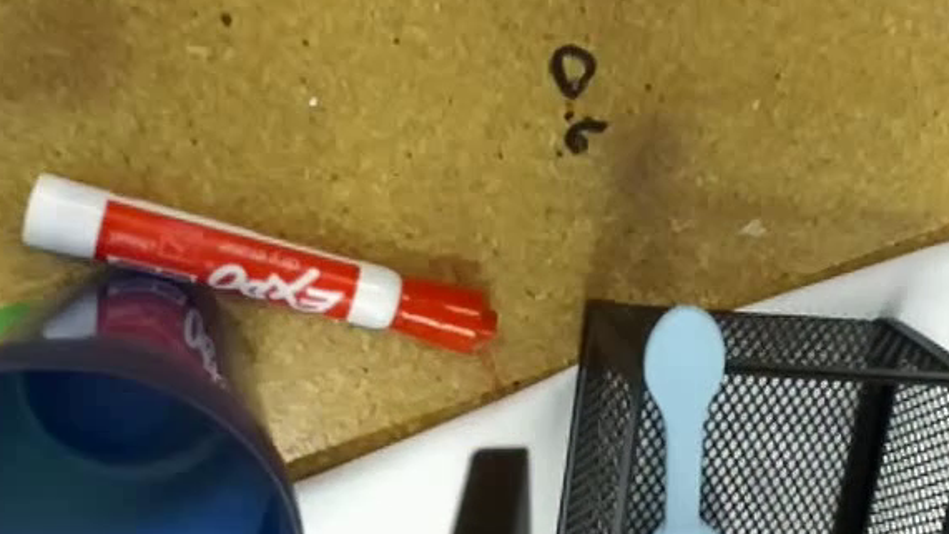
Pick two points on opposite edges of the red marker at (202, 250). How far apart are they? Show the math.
Actual size ≈ 11.7 cm
Edges: (27, 207), (496, 324)
Size in the image = √((496 - 27)² + (324 - 207)²) = 483 px
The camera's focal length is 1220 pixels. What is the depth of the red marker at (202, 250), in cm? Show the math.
Depth = focal length × actual size / size in the image = 1220 × 11.7 / 483 = 29.6 cm
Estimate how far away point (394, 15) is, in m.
0.315
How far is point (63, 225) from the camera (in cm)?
29.1
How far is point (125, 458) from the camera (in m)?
0.313
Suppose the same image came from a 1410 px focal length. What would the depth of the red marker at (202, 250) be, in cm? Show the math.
Depth = focal length × actual size / size in the image = 1410 × 11.7 / 483 = 34.2 cm
